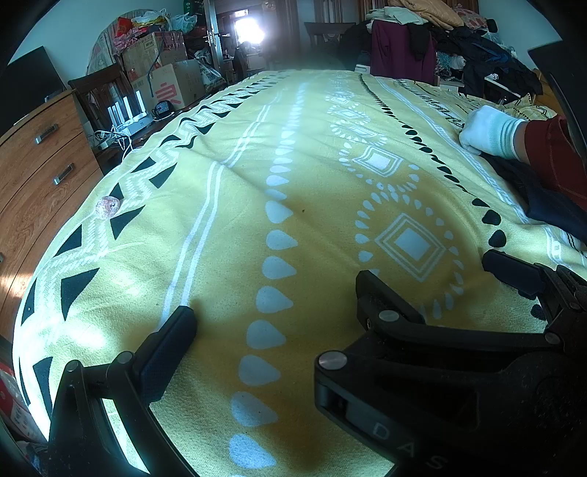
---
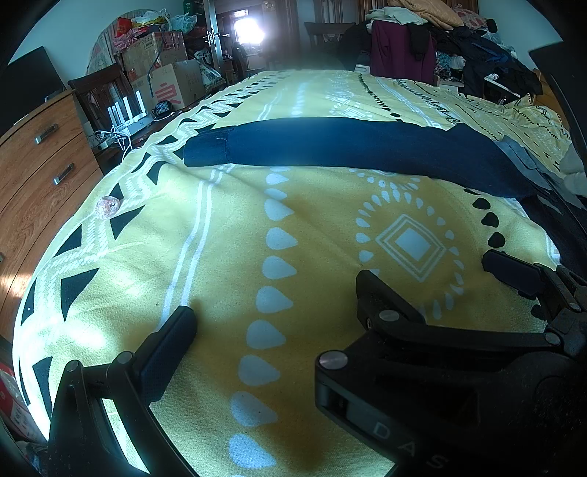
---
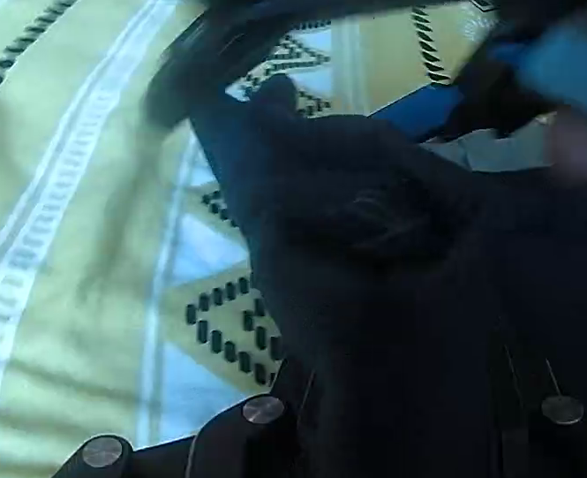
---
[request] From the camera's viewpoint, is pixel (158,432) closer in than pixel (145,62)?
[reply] Yes.
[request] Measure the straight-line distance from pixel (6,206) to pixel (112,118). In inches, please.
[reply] 3.5 in.
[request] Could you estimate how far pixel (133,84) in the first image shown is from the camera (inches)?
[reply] 32.5 in.
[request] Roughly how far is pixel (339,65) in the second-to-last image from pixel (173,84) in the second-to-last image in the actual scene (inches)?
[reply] 40.6 in.
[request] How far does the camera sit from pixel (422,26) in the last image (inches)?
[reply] 18.9 in.
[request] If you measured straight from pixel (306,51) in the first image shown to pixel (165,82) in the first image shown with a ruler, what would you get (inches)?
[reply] 41.0 in.
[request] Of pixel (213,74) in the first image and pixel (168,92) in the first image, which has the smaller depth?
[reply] Pixel (168,92) in the first image.
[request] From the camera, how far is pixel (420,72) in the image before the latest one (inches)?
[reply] 36.1 in.
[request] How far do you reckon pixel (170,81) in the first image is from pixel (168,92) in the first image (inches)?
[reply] 2.5 in.
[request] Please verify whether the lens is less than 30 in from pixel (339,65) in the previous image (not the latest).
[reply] No.
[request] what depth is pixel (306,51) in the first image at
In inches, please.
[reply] 48.8 in.
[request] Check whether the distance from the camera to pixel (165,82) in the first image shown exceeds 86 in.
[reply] No.
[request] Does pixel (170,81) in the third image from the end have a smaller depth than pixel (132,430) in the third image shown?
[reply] No.
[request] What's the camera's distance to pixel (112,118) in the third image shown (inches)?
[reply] 11.6 in.
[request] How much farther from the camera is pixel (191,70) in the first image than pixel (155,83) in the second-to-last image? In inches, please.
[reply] 6.7 in.
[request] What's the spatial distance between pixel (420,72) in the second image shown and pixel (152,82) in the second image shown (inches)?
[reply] 62.7 in.
